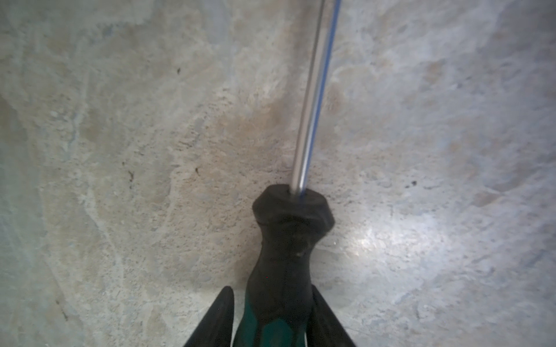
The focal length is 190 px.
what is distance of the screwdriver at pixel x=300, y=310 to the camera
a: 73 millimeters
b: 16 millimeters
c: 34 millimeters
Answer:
a
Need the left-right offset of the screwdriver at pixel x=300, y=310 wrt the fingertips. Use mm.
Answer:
11 millimeters to the right
